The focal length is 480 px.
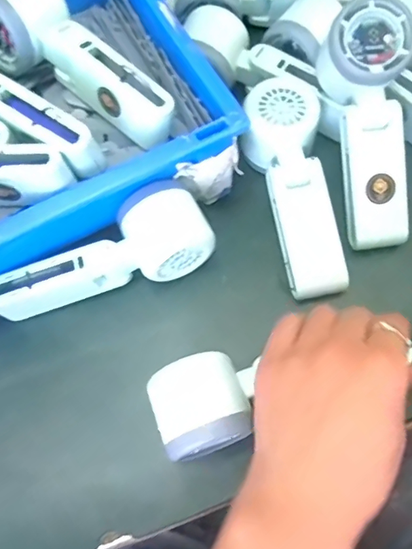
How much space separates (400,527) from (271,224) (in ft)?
1.048

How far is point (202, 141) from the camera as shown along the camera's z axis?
31.7 centimetres

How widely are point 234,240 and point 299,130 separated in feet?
0.309

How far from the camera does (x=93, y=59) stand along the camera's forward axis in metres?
0.334

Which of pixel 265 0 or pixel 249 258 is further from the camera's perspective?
pixel 265 0

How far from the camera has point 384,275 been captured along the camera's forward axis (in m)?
0.369

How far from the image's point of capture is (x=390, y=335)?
10.45 inches

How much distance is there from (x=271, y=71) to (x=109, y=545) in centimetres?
36.9

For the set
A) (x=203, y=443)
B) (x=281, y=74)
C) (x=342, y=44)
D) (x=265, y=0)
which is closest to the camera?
(x=203, y=443)

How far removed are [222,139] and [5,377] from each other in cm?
23.2

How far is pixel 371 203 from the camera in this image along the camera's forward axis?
0.353 meters

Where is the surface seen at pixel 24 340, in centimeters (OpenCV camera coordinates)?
(-13.8, 5.1, 36.2)

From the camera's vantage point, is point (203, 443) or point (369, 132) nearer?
point (203, 443)

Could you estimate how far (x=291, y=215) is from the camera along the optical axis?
0.353m

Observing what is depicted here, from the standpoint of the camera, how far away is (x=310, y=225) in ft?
1.148

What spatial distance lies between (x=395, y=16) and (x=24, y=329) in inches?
13.53

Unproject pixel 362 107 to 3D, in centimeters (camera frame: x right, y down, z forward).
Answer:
(11.1, -11.7, 34.4)

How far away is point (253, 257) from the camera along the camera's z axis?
14.51 inches

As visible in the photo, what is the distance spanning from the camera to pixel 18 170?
11.98 inches

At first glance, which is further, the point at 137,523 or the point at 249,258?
the point at 249,258

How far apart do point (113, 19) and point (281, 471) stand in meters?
0.369

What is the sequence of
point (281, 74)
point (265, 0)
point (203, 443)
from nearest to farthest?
point (203, 443), point (281, 74), point (265, 0)

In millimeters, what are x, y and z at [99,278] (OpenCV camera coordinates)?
(-77, 3, 349)
